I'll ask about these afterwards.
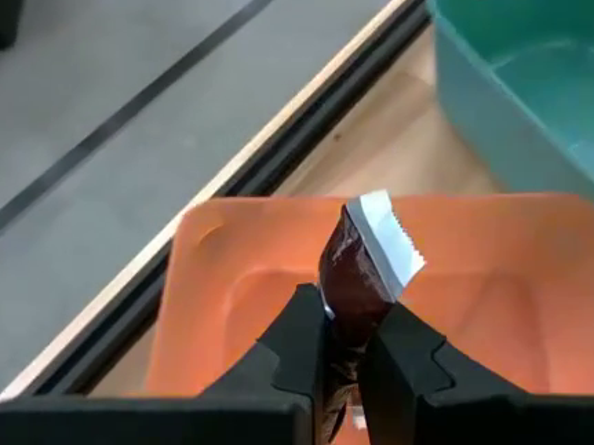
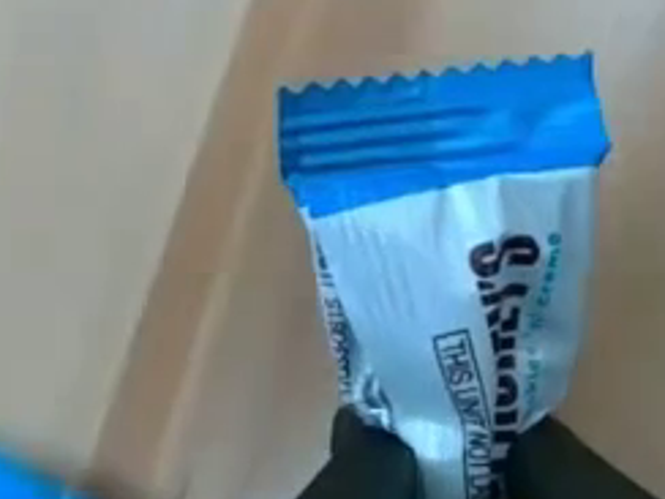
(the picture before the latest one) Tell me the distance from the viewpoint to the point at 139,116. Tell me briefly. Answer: Approximately 1.56 m.
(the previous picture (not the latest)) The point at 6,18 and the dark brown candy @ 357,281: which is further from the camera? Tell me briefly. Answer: That's the point at 6,18.
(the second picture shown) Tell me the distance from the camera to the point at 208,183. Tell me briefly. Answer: Depth: 0.12 m.
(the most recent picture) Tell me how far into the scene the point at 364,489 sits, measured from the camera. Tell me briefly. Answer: It's 0.08 m away.
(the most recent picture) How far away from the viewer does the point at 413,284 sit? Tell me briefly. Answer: I'd estimate 0.09 m.
